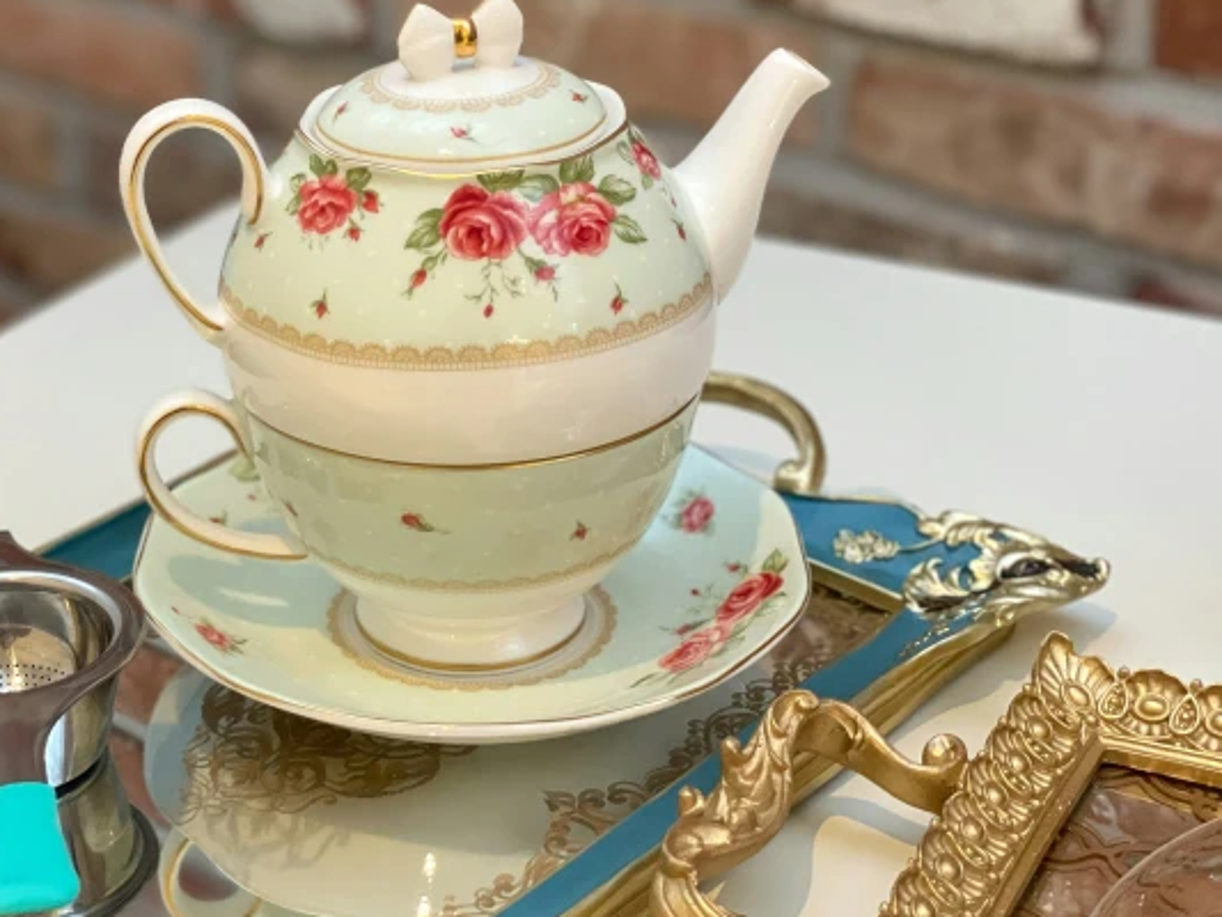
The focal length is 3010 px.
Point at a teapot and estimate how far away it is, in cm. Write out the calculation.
Pixel: (464, 324)
Opposite edges: (347, 585), (581, 83)
Apparent size = √((581 - 347)² + (585 - 83)²) = 554 px
True size ≈ 13.0 cm
Distance from the camera = focal length · true size / apparent size = 3010 · 13.0 / 554 = 70.6 cm
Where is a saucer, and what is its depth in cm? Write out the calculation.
Pixel: (578, 686)
Opposite edges: (161, 631), (803, 608)
Apparent size = √((803 - 161)² + (631 - 608)²) = 642 px
True size ≈ 16.0 cm
Distance from the camera = focal length · true size / apparent size = 3010 · 16.0 / 642 = 75.0 cm
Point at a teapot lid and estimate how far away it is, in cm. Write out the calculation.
Pixel: (461, 99)
Opposite edges: (310, 106), (620, 99)
Apparent size = √((620 - 310)² + (106 - 99)²) = 310 px
True size ≈ 7.4 cm
Distance from the camera = focal length · true size / apparent size = 3010 · 7.4 / 310 = 71.9 cm
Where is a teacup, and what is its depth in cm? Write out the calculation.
Pixel: (443, 533)
Opposite edges: (145, 491), (627, 551)
Apparent size = √((627 - 145)² + (551 - 491)²) = 486 px
True size ≈ 11.6 cm
Distance from the camera = focal length · true size / apparent size = 3010 · 11.6 / 486 = 71.8 cm
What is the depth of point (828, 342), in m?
0.998
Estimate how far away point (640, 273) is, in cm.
70.2
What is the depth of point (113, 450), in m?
0.922
